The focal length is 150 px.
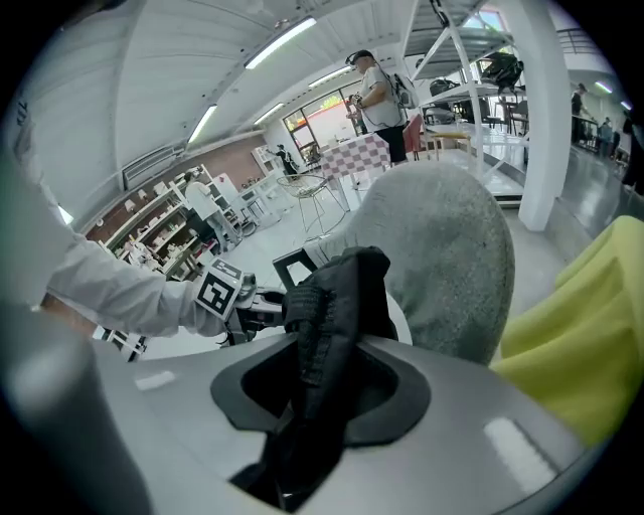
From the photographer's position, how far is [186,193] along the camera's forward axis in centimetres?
199.7

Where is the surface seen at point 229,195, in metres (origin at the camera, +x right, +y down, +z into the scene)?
(-2.450, -1.664, 3.477)

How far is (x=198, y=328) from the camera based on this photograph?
24.3 cm

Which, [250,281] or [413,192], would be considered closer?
[413,192]

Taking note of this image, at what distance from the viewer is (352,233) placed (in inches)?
13.40

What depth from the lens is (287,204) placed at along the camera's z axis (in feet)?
9.970

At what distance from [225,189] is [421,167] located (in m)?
4.498

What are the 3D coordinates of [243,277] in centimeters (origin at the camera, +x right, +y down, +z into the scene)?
(-16.2, 3.9, 28.8)

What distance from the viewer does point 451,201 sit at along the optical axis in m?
0.129

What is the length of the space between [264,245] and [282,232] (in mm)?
336

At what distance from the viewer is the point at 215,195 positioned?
3.191 m

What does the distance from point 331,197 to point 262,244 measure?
52.48 inches

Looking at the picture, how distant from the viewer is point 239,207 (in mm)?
3411

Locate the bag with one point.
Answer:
(327, 302)

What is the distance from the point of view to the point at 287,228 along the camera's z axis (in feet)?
7.397

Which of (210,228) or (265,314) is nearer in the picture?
(265,314)

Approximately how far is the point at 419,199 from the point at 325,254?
0.921 ft

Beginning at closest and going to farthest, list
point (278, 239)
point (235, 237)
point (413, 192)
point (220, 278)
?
point (413, 192) → point (220, 278) → point (278, 239) → point (235, 237)
